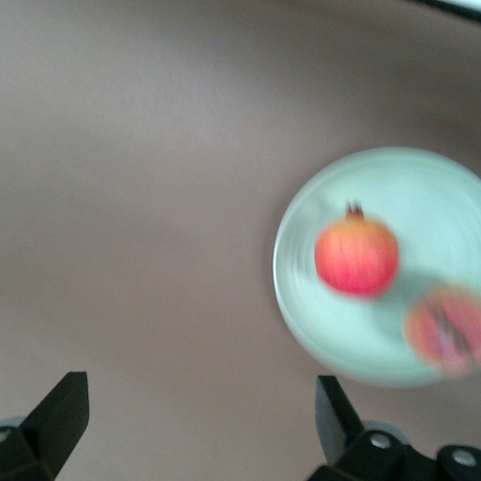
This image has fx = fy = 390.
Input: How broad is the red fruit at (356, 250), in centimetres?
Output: Approximately 7.1cm
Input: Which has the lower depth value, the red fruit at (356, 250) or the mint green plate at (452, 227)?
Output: The red fruit
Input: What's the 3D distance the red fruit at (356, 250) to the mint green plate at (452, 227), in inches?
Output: Approximately 5.1in
